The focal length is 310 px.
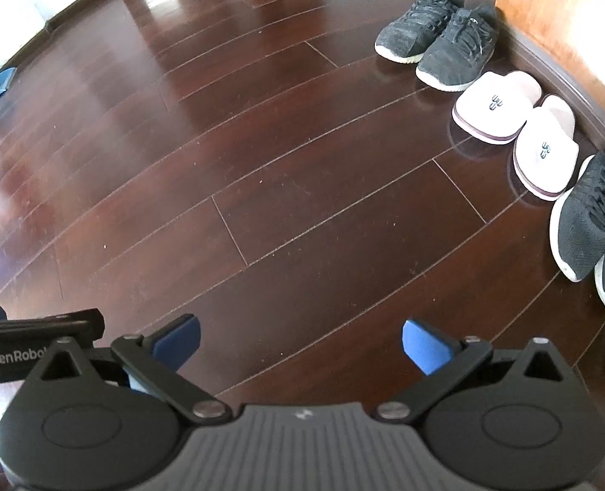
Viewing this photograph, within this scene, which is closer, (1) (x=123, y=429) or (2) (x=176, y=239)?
(1) (x=123, y=429)

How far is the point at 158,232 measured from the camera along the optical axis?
1.349 feet

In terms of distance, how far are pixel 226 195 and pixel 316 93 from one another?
225 millimetres

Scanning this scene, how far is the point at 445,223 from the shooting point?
1.225 ft

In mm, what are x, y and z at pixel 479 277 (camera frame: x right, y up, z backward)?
(219, -39, -345)

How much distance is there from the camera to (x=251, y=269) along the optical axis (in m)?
0.379

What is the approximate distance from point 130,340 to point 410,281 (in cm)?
32.6

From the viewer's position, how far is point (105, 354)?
0.078 meters

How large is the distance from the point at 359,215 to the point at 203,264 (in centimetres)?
20.8

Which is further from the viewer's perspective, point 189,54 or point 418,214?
point 189,54

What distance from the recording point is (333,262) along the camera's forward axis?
37.2cm

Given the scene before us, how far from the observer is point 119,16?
73.1 centimetres

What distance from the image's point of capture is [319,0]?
59.1 cm

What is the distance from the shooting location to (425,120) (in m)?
0.432

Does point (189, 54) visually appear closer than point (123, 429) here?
No

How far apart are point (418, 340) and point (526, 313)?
322mm

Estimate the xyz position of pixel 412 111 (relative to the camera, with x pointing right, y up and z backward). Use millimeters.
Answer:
(172, 210, -440)
